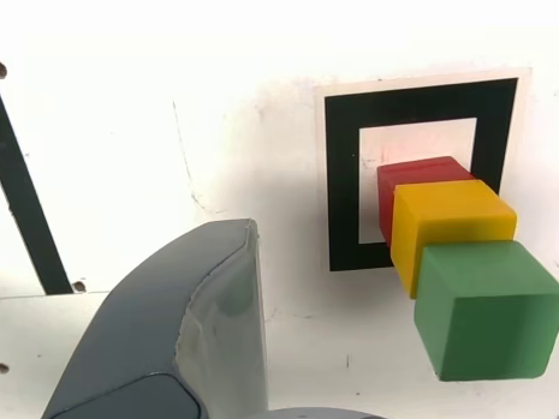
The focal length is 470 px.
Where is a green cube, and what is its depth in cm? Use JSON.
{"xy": [491, 307], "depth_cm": 16.2}
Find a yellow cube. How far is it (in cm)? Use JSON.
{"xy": [459, 211], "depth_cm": 19.2}
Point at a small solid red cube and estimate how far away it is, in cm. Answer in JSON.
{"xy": [442, 169], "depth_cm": 24.2}
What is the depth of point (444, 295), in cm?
17.1
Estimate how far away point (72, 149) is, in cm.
26.2
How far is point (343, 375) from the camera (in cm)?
34.0
